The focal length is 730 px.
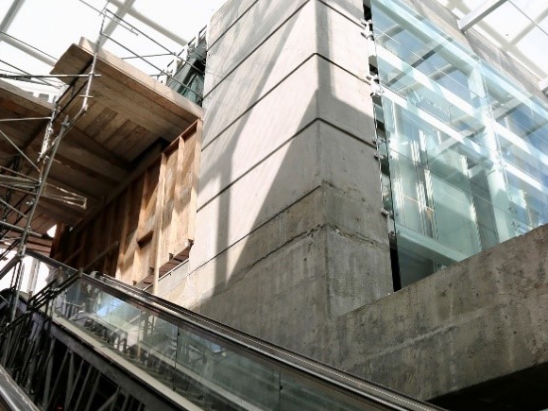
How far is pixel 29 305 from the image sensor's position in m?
8.40

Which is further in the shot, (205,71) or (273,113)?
(205,71)

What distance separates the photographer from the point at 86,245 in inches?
597

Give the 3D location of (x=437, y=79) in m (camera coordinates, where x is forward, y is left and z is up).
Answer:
(10.26, -2.33, 1.79)

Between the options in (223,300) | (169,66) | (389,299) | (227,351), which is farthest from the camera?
(169,66)

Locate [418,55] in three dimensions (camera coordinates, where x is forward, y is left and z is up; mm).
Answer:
(10437, -2088, 2176)

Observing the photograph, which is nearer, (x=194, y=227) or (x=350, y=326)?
(x=350, y=326)

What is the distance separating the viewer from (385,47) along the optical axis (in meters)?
10.2

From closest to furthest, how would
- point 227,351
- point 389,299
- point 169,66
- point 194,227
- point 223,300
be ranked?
point 227,351 → point 389,299 → point 223,300 → point 194,227 → point 169,66

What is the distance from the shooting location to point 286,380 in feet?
15.2

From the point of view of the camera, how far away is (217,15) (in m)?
13.2

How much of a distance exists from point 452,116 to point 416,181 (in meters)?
1.53

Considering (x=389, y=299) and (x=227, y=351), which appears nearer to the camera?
(x=227, y=351)

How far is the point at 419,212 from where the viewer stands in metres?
8.62

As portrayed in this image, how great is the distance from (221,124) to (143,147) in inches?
108

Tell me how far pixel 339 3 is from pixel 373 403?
7.45 meters

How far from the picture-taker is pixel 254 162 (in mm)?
9936

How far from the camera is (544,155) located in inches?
448

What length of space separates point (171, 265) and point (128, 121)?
300cm

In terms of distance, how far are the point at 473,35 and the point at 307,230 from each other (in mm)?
7560

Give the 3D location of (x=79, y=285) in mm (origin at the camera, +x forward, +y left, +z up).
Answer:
(7636, 1997, -824)

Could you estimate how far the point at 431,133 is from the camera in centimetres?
935

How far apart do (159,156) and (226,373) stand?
8397 mm
